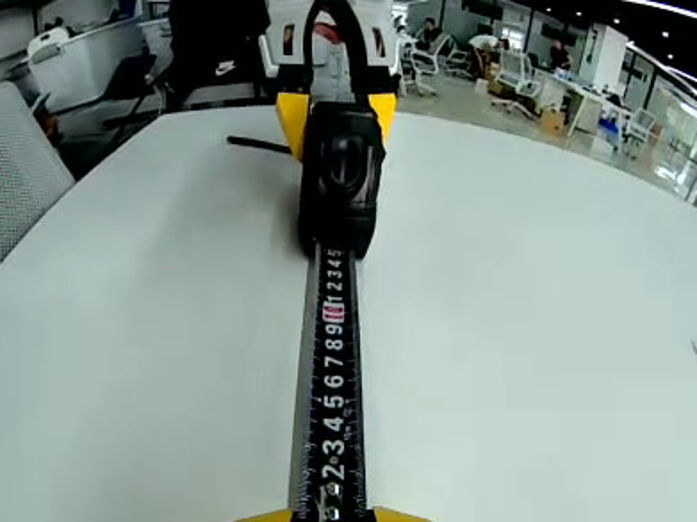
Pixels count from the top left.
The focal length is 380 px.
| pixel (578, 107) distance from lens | 142.7 inches. |
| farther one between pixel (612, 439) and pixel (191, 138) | Pixel (191, 138). |
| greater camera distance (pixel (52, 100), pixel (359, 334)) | Pixel (52, 100). |
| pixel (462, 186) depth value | 14.2 inches. |
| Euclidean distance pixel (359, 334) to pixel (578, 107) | 188.8 inches. |
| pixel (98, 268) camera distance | 8.8 inches. |
